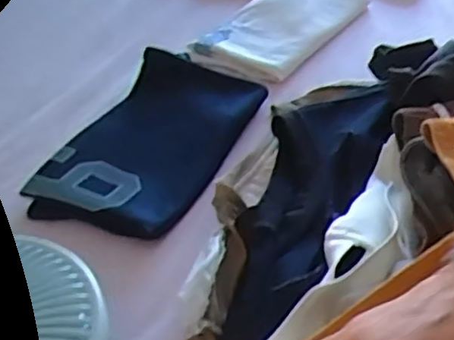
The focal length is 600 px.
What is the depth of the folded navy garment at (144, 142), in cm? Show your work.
Opposite edges: (29, 216), (264, 87)
Physical span ≈ 26.7 cm
Span in pixels = sqrt((264 - 29)^2 + (216 - 87)^2) = 268 px
Depth = focal length * physical span / span in pixels = 600 * 26.7 / 268 = 59.8 cm
